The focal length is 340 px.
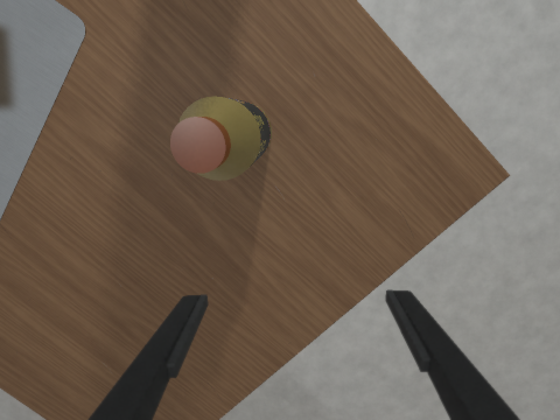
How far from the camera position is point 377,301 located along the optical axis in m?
1.334

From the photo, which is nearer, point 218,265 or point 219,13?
point 219,13

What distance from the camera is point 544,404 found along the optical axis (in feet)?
4.632

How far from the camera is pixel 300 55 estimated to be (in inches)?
11.40

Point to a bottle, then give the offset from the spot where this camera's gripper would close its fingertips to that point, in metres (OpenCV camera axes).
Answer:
(211, 139), offset (-0.042, -0.068, 0.062)

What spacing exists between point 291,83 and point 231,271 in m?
0.193

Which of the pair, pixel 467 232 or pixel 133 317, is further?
pixel 467 232

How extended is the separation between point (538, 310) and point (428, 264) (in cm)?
48.9

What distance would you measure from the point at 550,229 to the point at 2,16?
1.545 meters

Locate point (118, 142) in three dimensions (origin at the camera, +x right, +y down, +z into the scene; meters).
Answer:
(-0.151, -0.063, 0.323)

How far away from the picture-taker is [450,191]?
312mm

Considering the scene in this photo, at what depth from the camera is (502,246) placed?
1.234 m

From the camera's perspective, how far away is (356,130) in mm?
303

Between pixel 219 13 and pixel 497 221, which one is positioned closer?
pixel 219 13

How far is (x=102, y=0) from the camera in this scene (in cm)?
29.0

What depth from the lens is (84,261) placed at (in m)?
0.361

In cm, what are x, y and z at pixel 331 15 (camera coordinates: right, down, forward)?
(4.4, -16.2, 27.9)

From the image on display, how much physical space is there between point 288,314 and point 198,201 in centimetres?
15.2
